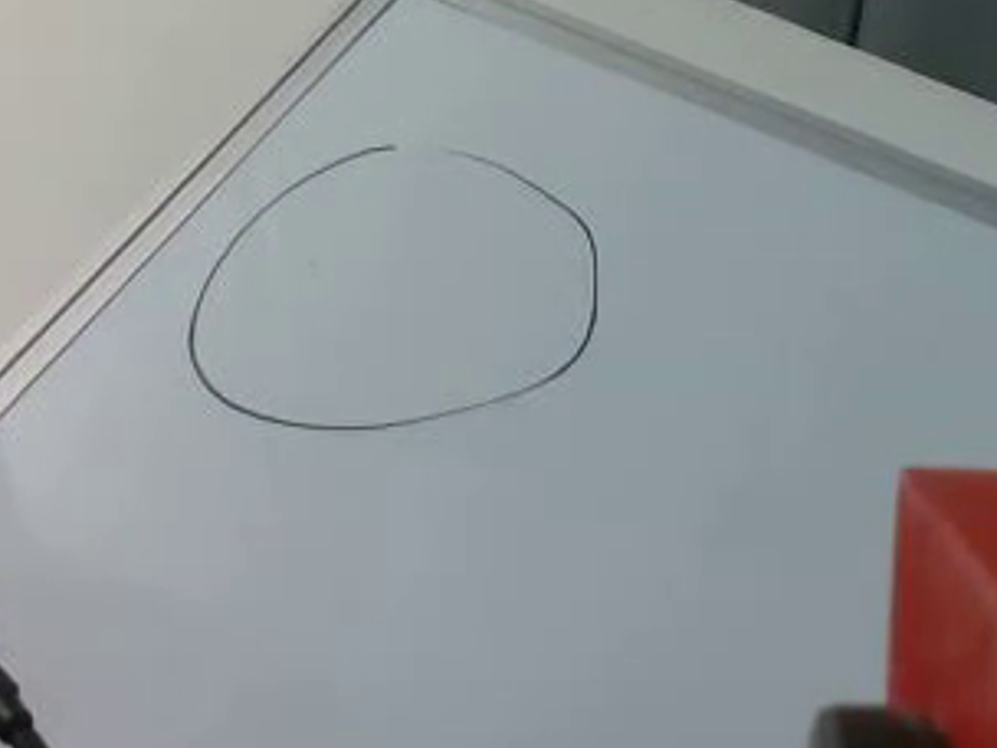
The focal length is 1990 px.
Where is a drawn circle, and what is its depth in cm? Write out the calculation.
Pixel: (411, 283)
Opposite edges: (204, 287), (595, 287)
Apparent size = 595 − 204 = 391 px
Real size ≈ 12.8 cm
Distance = focal length × real size ÷ apparent size = 1990 × 12.8 ÷ 391 = 65.1 cm
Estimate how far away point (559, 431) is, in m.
0.621
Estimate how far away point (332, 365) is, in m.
0.634
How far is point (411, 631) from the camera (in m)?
0.574
